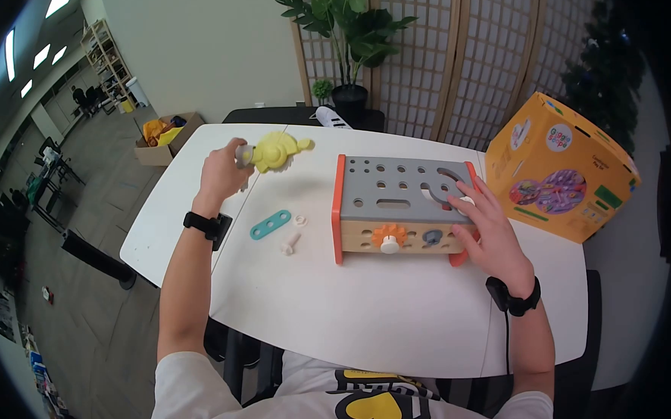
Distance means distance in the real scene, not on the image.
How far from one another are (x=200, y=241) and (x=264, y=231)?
7.66 inches

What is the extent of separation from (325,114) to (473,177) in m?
0.765

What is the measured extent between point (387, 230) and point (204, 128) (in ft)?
2.675

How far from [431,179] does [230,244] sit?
0.441 metres

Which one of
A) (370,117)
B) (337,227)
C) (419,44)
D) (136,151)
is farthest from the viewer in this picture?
(136,151)

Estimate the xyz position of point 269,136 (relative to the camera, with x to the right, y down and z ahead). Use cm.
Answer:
(-12.6, -14.0, 41.7)

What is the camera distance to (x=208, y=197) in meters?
0.331

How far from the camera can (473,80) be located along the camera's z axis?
91.4cm

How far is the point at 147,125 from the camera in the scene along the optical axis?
1.563 metres

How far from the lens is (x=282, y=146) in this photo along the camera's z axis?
1.351 feet

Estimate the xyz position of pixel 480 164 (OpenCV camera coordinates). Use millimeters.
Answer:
(427, -127, 575)

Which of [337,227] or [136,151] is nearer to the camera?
[337,227]

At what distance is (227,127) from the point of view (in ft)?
2.509

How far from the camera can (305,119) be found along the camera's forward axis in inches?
43.67

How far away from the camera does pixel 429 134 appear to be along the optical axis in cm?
126.7

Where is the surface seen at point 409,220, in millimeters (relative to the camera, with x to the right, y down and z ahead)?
(110, 17, 332)

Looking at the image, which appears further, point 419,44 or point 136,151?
point 136,151

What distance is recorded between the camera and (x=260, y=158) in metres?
0.424

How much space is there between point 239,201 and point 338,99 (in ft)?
2.730

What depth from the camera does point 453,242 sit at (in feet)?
1.156

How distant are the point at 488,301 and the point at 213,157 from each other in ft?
1.947

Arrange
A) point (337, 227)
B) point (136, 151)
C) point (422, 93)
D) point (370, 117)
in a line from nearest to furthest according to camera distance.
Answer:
point (337, 227) → point (422, 93) → point (370, 117) → point (136, 151)
